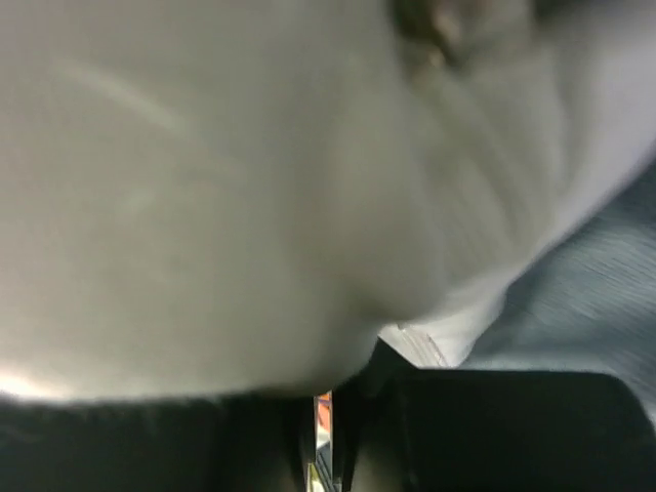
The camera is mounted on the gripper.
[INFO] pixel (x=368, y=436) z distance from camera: 5.2 cm
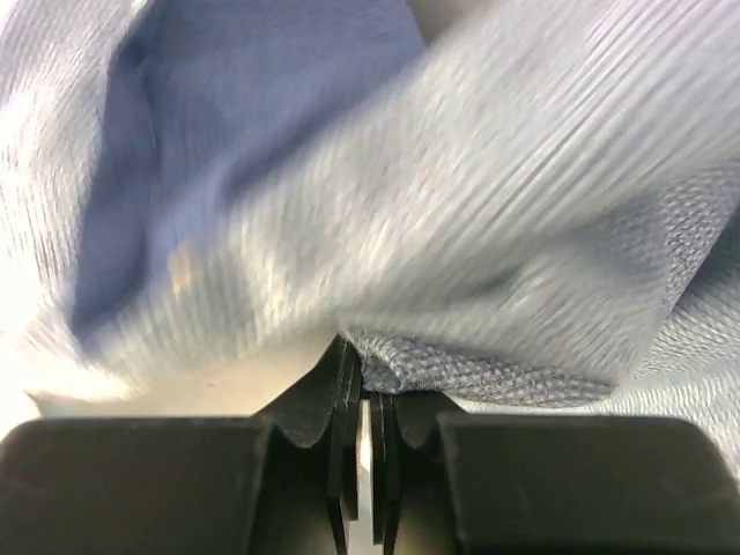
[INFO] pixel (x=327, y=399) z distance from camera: 8.7 cm
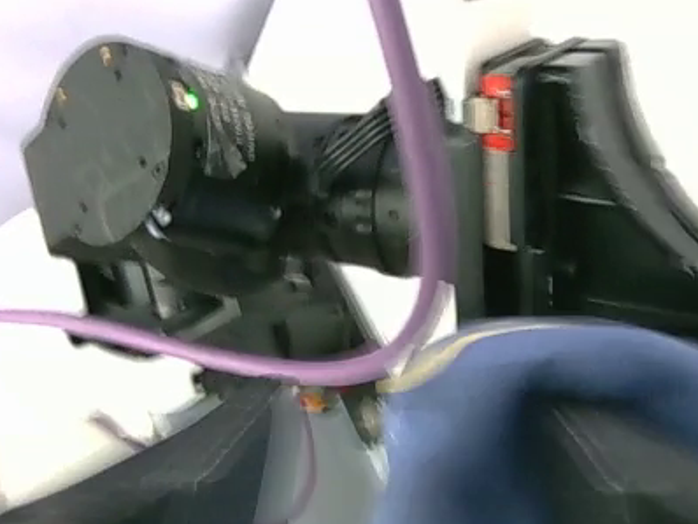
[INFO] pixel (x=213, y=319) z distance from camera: 28.6 cm
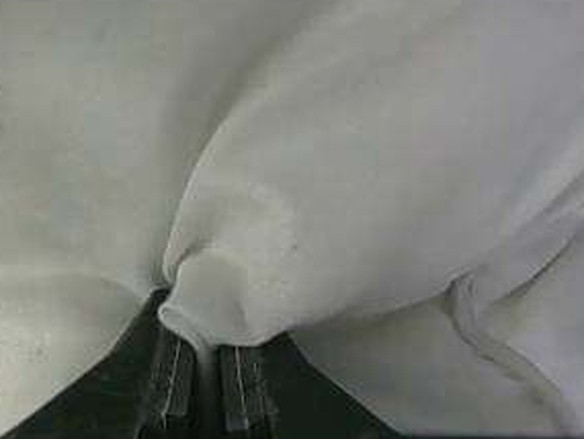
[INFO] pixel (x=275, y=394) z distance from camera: 9.3 cm
